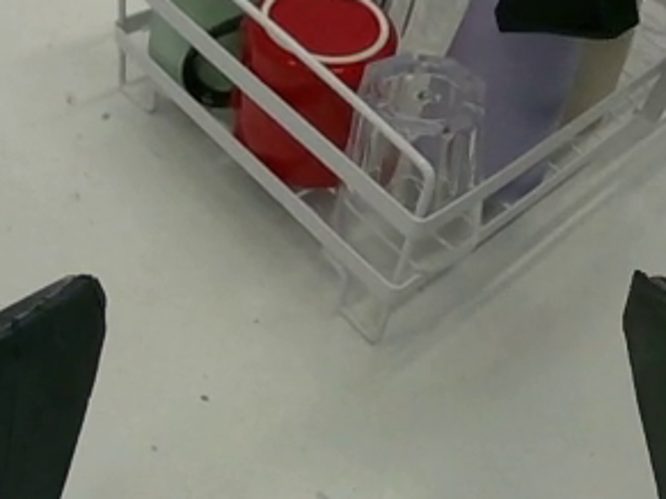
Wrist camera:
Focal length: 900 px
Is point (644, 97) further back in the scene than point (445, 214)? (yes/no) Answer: yes
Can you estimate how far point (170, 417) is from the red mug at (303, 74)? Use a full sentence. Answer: The straight-line distance between the red mug at (303, 74) and point (170, 417) is 18.6 centimetres.
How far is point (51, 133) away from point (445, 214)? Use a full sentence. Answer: distance from point (51, 133) to point (445, 214) is roughly 27.3 centimetres
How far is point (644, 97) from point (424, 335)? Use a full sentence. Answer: Measured in 3D, the distance from point (644, 97) to point (424, 335) is 25.7 centimetres.
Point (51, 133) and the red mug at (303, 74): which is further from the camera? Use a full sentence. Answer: Of point (51, 133) and the red mug at (303, 74), the one sitting further away is point (51, 133).
